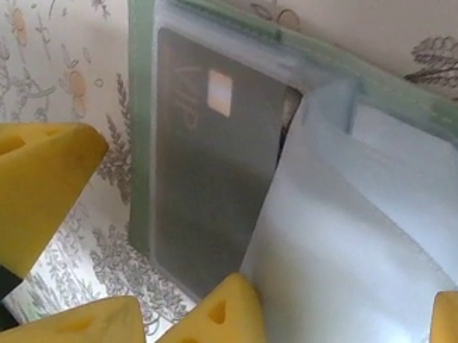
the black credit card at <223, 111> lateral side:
Left
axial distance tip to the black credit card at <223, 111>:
2.4 inches
